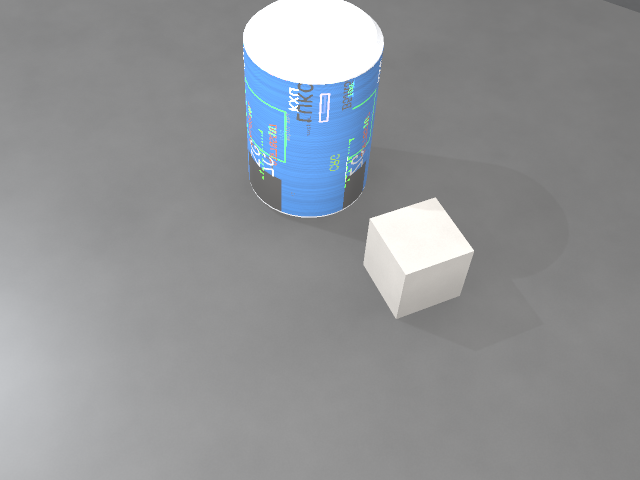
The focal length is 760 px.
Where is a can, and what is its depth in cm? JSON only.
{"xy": [310, 103], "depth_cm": 38.5}
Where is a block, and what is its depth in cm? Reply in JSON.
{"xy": [416, 257], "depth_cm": 39.2}
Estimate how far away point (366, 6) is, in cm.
60.2
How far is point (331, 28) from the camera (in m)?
0.398
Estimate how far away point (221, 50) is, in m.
0.559
